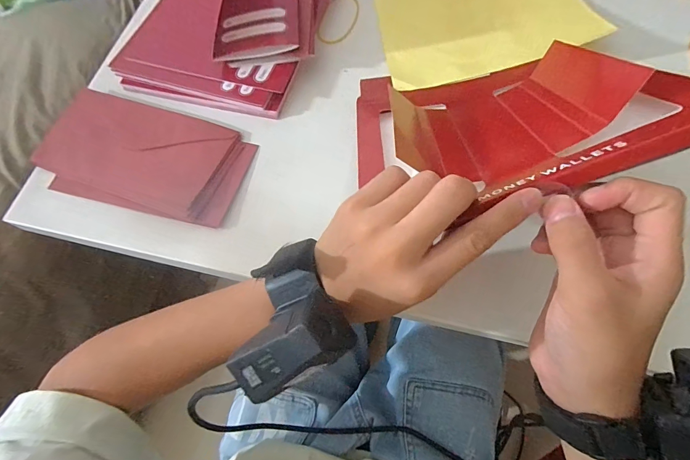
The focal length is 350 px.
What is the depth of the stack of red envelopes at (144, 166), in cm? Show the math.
Opposite edges: (45, 135), (240, 187)
Physical span ≈ 18.7 cm
Span in pixels = √((240 - 45)² + (187 - 135)²) = 202 px
Distance = focal length × physical span / span in pixels = 350 × 18.7 / 202 = 32.4 cm
